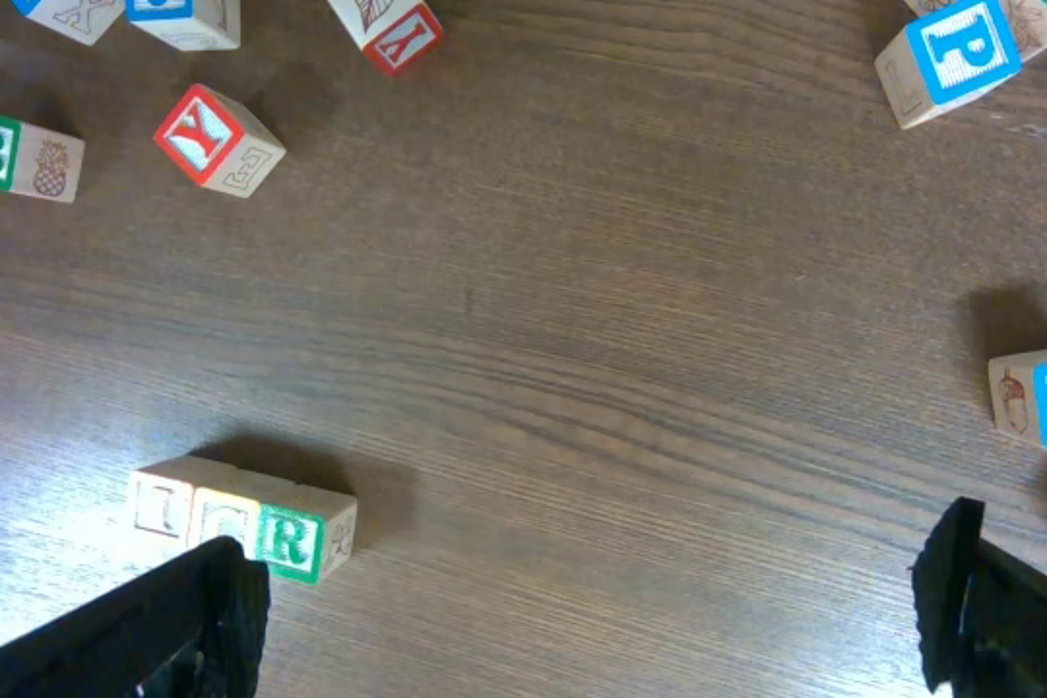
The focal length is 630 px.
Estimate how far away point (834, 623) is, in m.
0.261
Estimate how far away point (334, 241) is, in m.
0.278
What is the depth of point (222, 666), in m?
0.086
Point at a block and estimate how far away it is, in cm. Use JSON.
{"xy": [214, 138], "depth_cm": 24.9}
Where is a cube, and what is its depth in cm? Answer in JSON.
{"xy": [20, 158], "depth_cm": 26.6}
